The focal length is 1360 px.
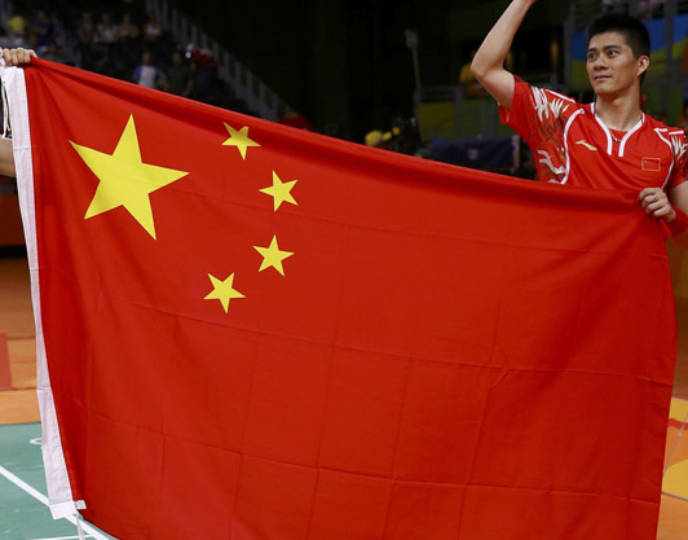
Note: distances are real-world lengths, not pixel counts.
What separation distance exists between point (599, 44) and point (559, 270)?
2.88 ft

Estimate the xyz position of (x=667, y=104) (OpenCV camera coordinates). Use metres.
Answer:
(4.85, -2.49, 20.64)

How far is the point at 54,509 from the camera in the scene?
4453mm

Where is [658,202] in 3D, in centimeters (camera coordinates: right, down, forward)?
(111, -24, 487)

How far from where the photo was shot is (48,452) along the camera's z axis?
4.54 metres

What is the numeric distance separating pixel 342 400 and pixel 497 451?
581 mm

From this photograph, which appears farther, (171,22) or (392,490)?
(171,22)

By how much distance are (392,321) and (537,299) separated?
53 cm

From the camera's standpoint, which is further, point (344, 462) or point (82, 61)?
point (82, 61)

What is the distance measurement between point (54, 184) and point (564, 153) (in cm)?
189

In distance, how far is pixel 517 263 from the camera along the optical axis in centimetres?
487

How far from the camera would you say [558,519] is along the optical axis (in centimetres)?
482

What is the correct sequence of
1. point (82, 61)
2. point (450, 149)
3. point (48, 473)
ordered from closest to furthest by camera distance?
point (48, 473), point (450, 149), point (82, 61)

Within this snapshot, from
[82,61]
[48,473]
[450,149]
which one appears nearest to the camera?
[48,473]

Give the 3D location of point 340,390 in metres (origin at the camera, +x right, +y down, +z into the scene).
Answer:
(-0.01, 0.42, 4.71)

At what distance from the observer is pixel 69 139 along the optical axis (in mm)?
4656

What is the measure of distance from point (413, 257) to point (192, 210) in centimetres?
79

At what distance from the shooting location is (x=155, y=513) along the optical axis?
4.58 meters

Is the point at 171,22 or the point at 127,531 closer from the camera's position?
the point at 127,531

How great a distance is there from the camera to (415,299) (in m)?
4.79

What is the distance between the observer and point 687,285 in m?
16.2

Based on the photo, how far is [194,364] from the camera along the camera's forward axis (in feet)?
15.2

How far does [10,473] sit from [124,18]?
2148 centimetres
